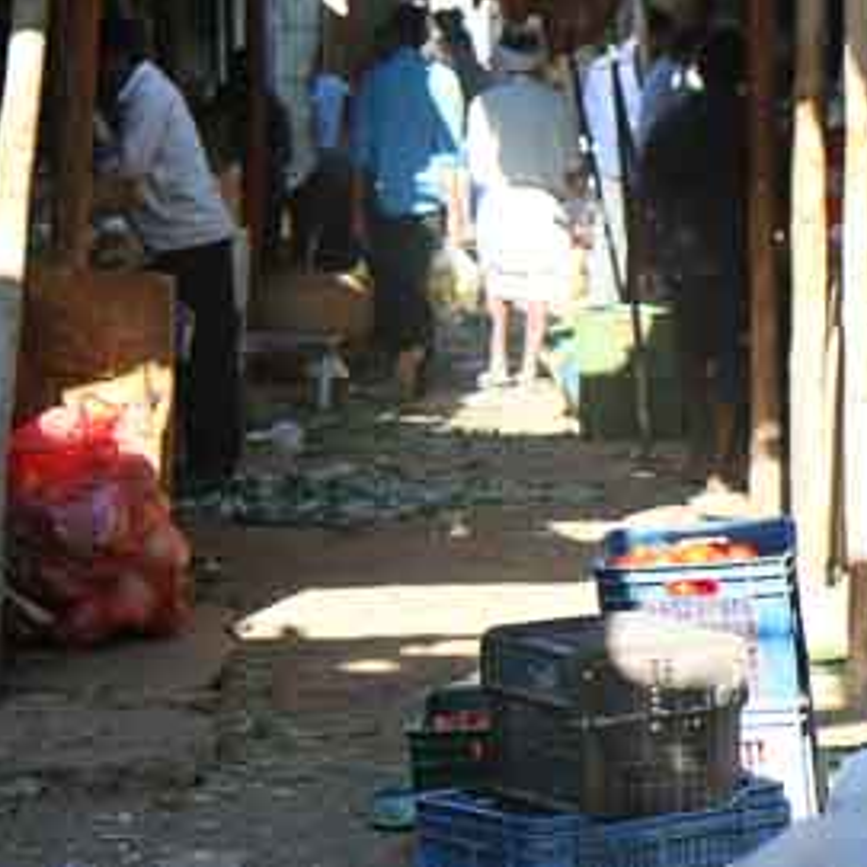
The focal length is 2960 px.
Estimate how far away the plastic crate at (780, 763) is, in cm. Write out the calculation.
Edge pixels: (796, 707), (796, 820)
Real size ≈ 27.0 cm
Size in pixels = 820 − 707 = 113 px
Depth = focal length × real size / size in pixels = 2960 × 27.0 / 113 = 707.3 cm
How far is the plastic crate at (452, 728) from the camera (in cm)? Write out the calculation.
Edge pixels: (449, 683), (449, 789)
Real size ≈ 25.5 cm
Size in pixels = 789 − 683 = 106 px
Depth = focal length × real size / size in pixels = 2960 × 25.5 / 106 = 712.1 cm
